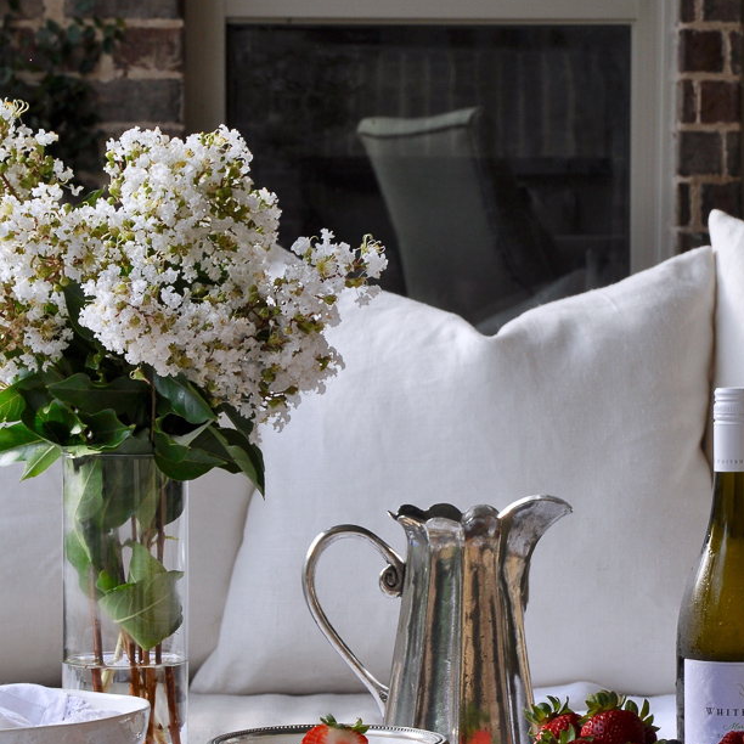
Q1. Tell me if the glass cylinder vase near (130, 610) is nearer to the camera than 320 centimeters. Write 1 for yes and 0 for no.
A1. 1

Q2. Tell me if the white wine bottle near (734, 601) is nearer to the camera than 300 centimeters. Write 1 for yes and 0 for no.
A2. 1

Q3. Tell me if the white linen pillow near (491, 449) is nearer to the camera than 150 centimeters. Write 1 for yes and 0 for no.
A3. 0

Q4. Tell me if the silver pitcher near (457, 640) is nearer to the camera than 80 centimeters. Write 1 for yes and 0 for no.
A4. 0

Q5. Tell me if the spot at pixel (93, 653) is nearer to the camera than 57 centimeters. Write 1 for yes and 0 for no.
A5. 0

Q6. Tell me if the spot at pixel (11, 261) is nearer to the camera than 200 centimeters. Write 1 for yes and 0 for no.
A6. 1

